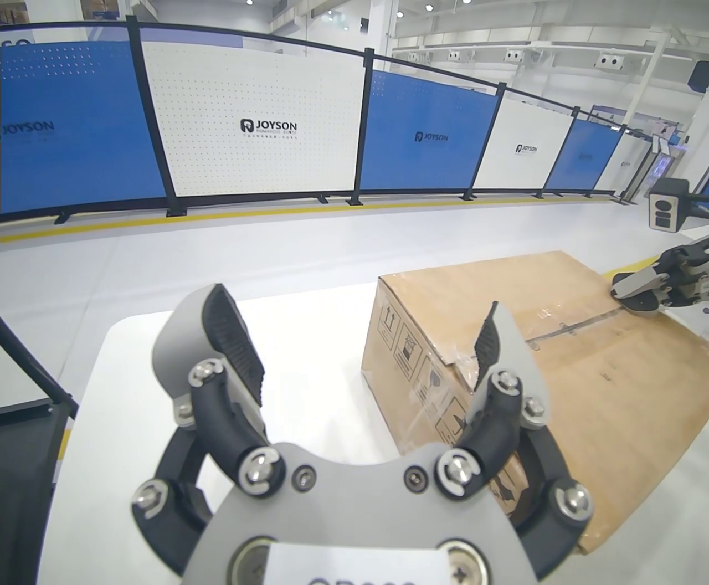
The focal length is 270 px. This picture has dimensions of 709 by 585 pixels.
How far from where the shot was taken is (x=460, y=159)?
9.035 ft

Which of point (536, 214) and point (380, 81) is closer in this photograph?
point (380, 81)

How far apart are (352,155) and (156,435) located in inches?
95.51

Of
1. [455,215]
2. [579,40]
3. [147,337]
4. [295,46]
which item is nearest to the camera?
[147,337]

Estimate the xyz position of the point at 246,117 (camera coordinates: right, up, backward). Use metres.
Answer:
(-0.802, 1.232, -1.794)

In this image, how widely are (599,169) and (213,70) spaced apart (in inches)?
194.45

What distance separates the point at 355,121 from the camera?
6.928 feet

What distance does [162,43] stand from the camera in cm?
137.5

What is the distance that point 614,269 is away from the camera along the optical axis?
2.164 m

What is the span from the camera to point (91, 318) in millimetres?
1101

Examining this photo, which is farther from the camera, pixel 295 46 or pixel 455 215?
pixel 455 215

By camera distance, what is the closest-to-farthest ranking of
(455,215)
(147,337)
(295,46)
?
(147,337), (295,46), (455,215)

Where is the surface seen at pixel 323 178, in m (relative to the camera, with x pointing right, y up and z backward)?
(-0.325, 1.008, -2.299)

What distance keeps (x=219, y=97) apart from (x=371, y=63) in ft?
3.692

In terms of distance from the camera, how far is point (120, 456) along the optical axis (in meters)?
0.252

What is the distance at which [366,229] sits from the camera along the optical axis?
2.133 m

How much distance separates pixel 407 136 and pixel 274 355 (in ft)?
8.463

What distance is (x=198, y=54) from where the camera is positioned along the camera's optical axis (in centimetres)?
148.0

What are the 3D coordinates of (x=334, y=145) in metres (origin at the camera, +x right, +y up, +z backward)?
(-0.222, 1.221, -2.167)

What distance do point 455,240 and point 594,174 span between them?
10.986 feet

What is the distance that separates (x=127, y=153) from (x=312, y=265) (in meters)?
1.410

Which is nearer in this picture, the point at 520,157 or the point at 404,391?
the point at 404,391

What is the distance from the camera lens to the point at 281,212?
7.190 feet
